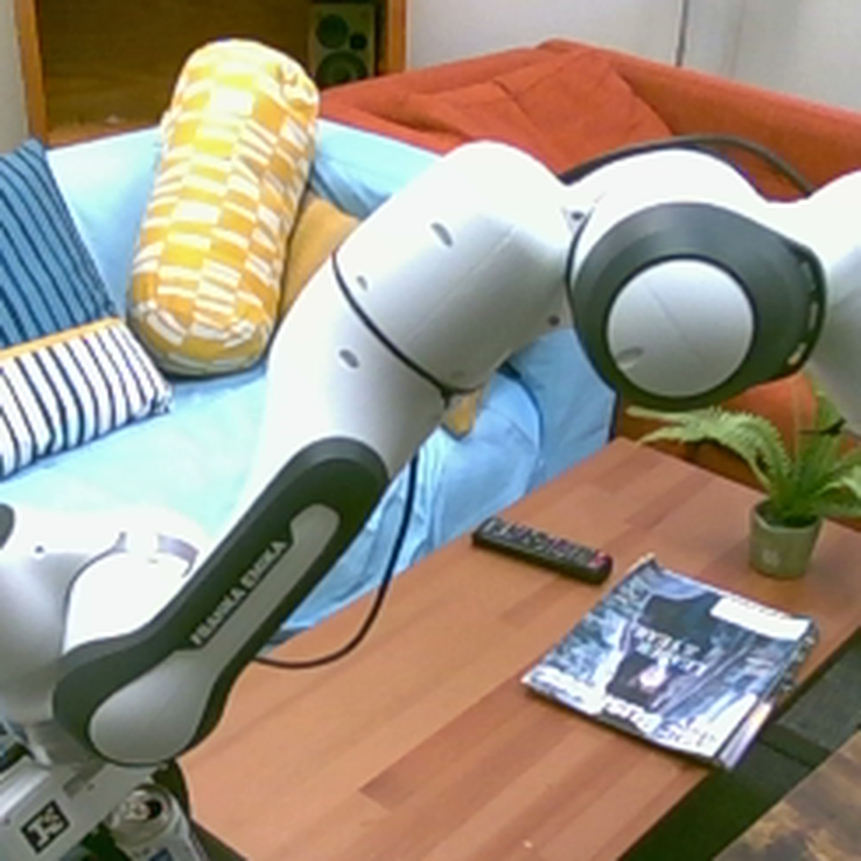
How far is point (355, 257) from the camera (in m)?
0.747
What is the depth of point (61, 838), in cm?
98.3
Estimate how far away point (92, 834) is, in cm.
101.5
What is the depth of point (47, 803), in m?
0.966
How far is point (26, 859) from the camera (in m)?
0.967
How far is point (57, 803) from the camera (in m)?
0.973
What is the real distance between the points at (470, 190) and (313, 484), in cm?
17.3
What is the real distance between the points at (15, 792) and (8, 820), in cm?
2.0
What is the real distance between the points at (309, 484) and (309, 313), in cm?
9.7
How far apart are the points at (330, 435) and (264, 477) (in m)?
0.045
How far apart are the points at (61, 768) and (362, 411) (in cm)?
37.0
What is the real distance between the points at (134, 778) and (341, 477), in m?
0.369
